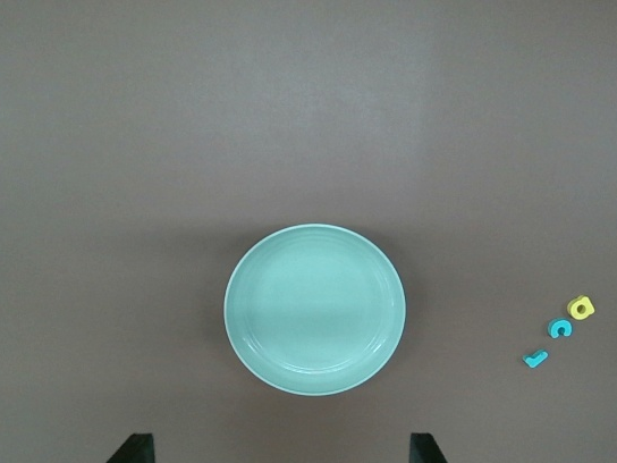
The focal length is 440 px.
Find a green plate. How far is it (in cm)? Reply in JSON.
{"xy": [315, 300], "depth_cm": 50.1}
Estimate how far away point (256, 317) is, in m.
0.504
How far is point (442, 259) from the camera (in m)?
0.493
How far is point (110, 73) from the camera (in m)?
0.438
